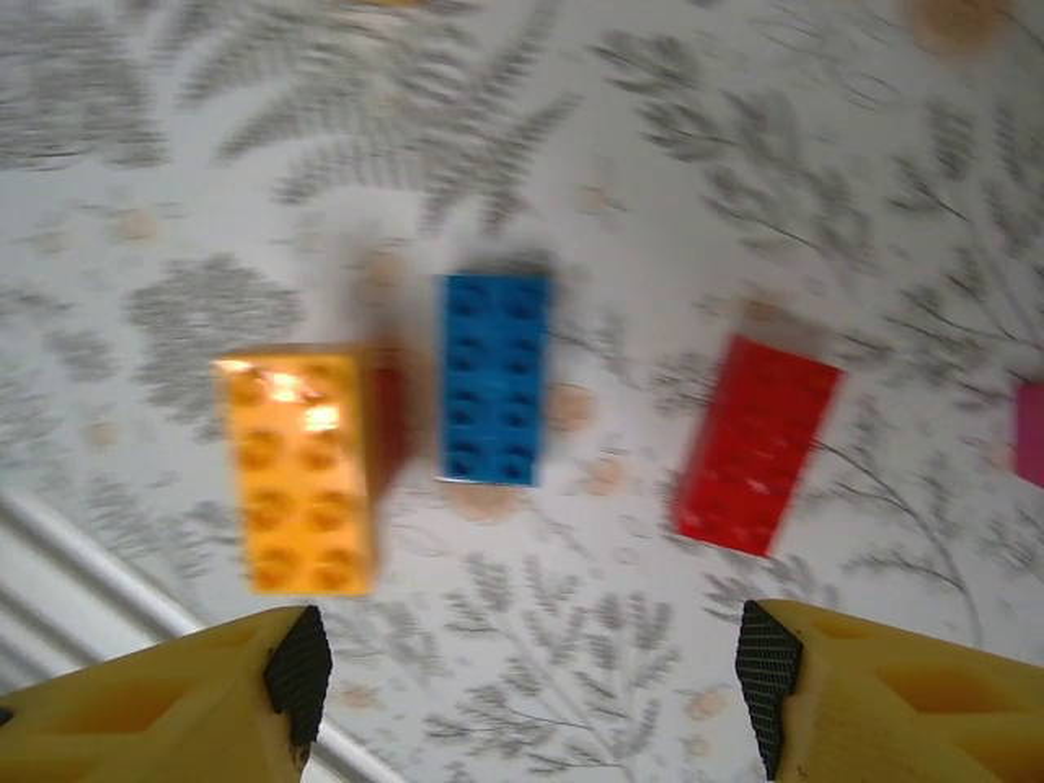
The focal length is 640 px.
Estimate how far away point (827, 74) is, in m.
0.184
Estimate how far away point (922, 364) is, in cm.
20.3
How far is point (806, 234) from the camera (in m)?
0.195
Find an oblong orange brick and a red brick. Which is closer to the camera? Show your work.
Oblong orange brick: at (302, 473), depth ≈ 15.6 cm
Red brick: at (754, 446), depth ≈ 19.1 cm
Compare the depths: 15.6 < 19.1
Closer to the camera: oblong orange brick
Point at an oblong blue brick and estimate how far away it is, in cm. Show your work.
Location: (493, 380)
Endpoints: (489, 485), (495, 273)
Size in the image = √((495 − 489)² + (485 − 273)²) = 212 px
Physical size ≈ 6.4 cm
Depth = focal length × physical size / size in the image = 640 × 6.4 / 212 = 19.3 cm
